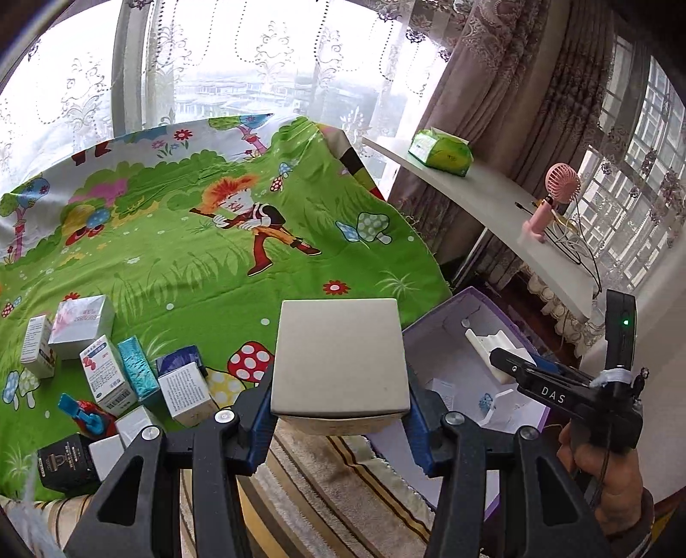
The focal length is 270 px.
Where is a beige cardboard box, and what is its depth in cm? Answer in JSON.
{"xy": [341, 356], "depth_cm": 9.5}
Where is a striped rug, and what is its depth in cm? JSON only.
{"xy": [343, 481], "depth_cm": 15.0}
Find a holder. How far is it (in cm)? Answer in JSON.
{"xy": [489, 348], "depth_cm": 23.4}
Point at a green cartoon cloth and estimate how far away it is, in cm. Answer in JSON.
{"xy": [193, 266], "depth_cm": 32.7}
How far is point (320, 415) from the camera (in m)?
0.082
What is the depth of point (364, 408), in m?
0.083
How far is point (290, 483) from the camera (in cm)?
14.1
